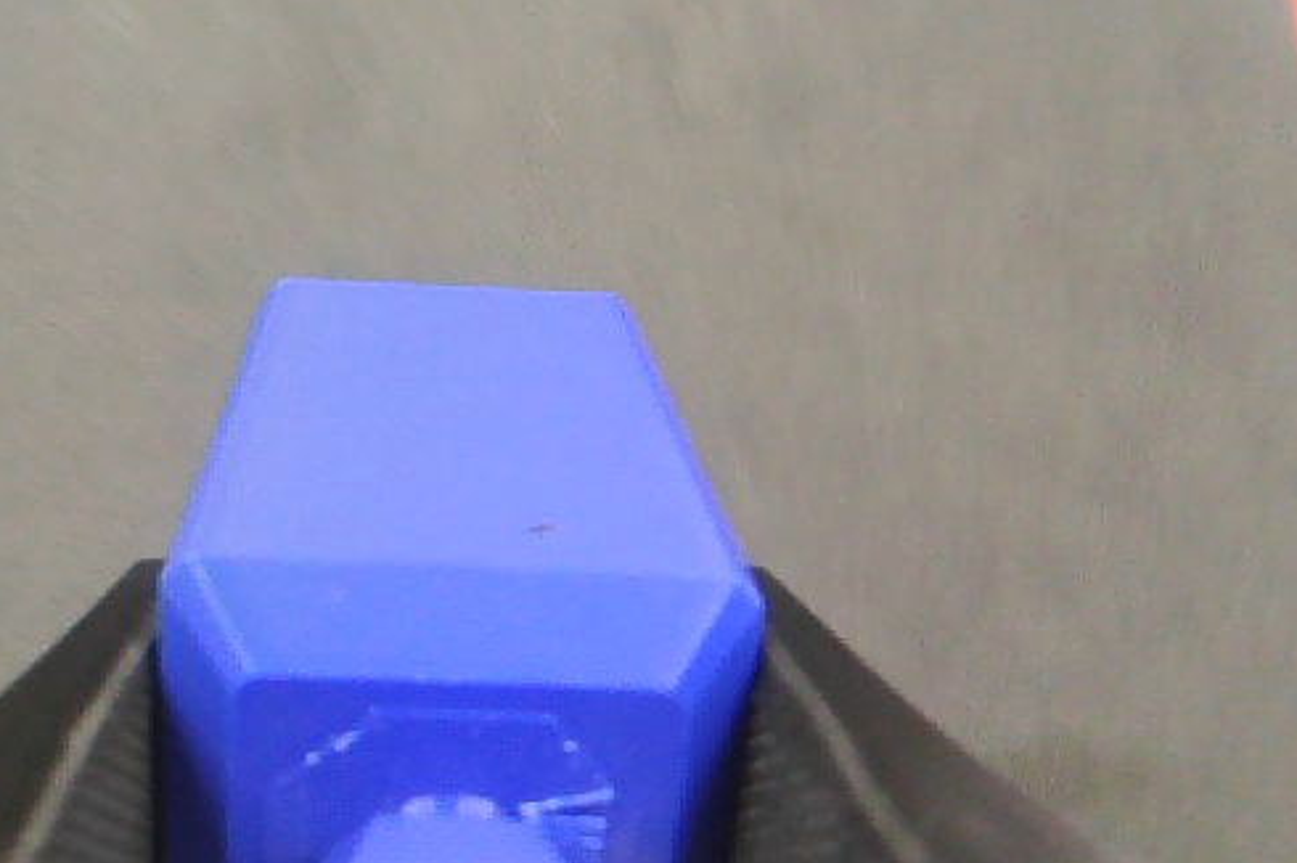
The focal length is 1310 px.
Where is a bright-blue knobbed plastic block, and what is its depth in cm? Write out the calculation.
Pixel: (461, 612)
Endpoints: (160, 645), (758, 645)
Size in pixels = 758 - 160 = 598 px
Real size ≈ 4.5 cm
Depth = focal length × real size / size in pixels = 1310 × 4.5 / 598 = 9.9 cm
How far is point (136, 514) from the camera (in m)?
0.365
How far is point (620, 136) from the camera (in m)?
0.399
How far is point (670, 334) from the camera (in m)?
0.377
